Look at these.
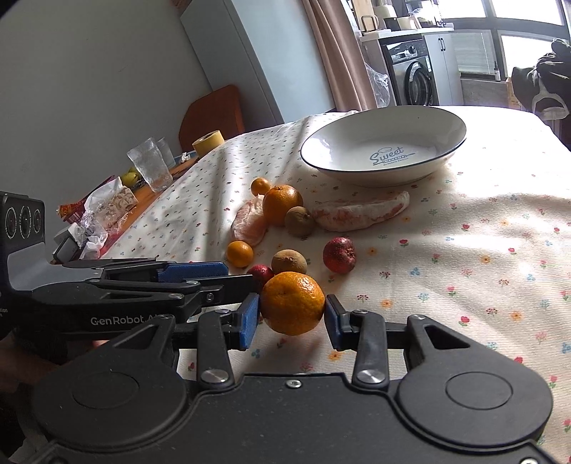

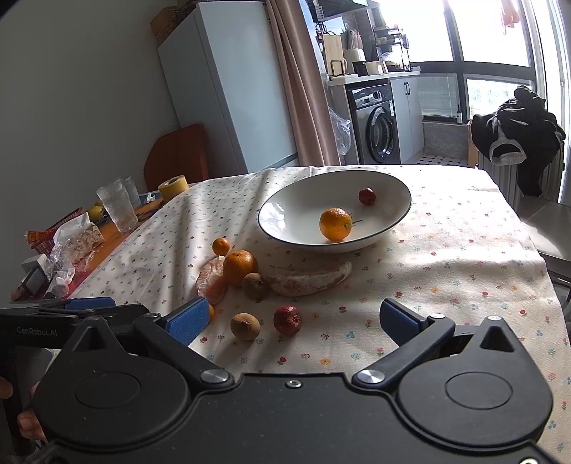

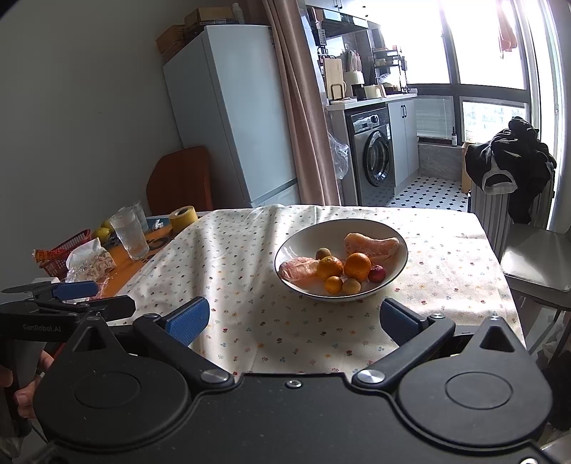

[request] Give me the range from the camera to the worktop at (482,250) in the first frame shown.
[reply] 15.8 centimeters
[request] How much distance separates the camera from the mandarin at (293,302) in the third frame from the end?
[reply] 12.7 centimeters
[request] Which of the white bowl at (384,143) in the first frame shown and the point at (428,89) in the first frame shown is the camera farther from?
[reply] The point at (428,89) in the first frame shown
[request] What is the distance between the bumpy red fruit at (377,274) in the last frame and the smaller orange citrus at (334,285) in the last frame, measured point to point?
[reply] 6.3 centimeters
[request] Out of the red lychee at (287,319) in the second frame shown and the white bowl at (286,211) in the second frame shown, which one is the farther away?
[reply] The white bowl
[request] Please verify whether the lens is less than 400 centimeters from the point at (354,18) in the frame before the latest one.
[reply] Yep
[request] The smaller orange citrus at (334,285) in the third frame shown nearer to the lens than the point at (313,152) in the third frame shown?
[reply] Yep
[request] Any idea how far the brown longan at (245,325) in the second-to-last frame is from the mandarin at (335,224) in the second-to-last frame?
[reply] 15.4 centimeters
